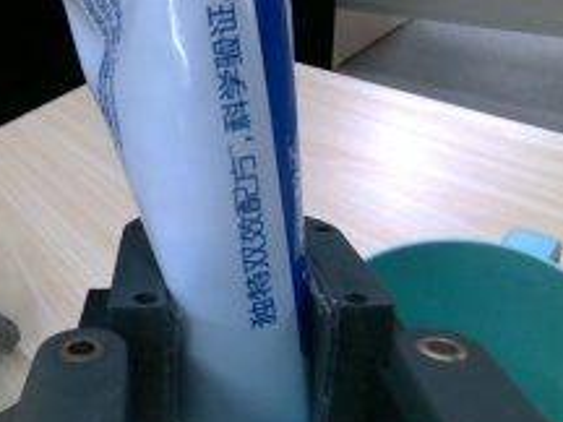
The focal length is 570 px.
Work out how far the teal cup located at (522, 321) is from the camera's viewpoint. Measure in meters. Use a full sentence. Looking through the camera, the teal cup located at (522, 321) is about 0.206m away.
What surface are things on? They are on a light wood-look tabletop.
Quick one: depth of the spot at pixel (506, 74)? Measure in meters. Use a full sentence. The spot at pixel (506, 74) appears at a camera distance of 1.813m.
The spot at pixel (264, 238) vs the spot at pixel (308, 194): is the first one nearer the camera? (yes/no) Yes.
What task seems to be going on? The gripper seems to be picking up or moving a white and blue tube.
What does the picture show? A black gripper holds a white and blue tube with Chinese writing above a light wood-look surface, with a round green object to the right.
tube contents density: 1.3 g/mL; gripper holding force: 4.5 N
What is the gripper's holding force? The gripper's holding force is 4.5 N.
